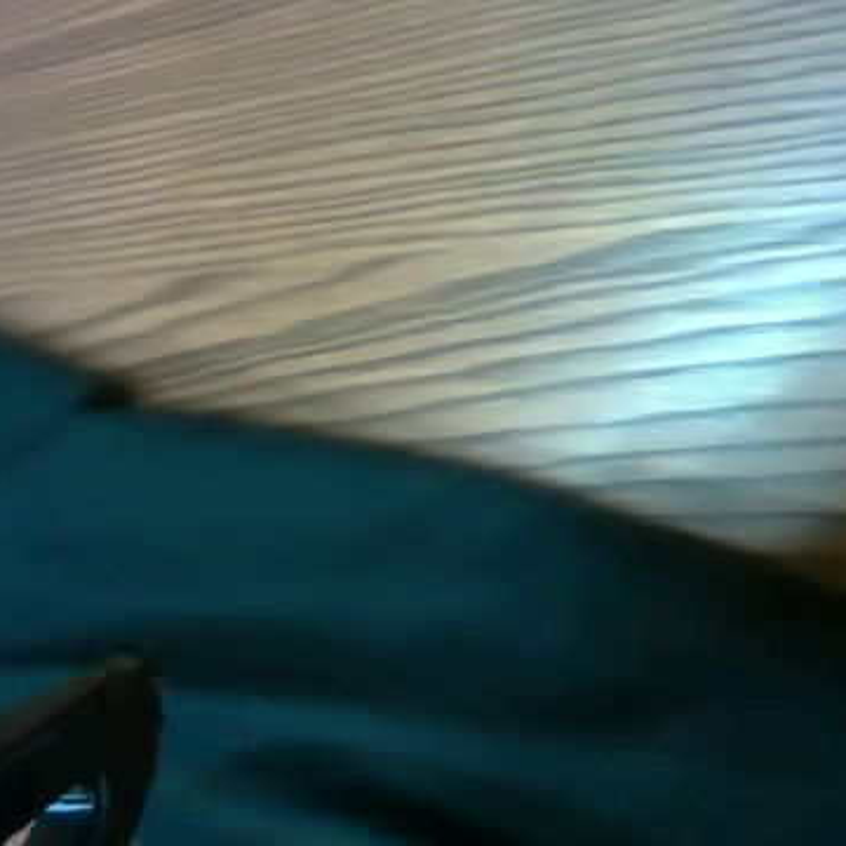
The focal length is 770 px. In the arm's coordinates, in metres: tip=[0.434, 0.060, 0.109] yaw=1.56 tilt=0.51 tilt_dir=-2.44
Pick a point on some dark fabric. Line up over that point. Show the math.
Dark fabric: pixel (475, 635)
Where the gripper would land: (663, 530)
Gap right in the image: about -0.047 m
Gap up in the image: about -0.029 m
Image right, in the arm's axes = (cos(yaw), sin(yaw)) = (cos(1.56), sin(1.56)) = (0.011, 1.000)
Image up, in the arm's axes = (-sin(yaw), cos(yaw)) = (-1.000, 0.011)
Move = gap right * image right + gap up * image up = -0.047 * (0.011, 1.000) + (-0.029) * (-1.000, 0.011) = (0.028, -0.047) m
Target = tip + move = (0.434, 0.060) + (0.028, -0.047) = (0.462, 0.013) m
Distance to move = sqrt(0.028^2 + (-0.047)^2) = 0.055 m
Lined up to begin with (within 0.02 m)? 0.055 >= 0.02, so no
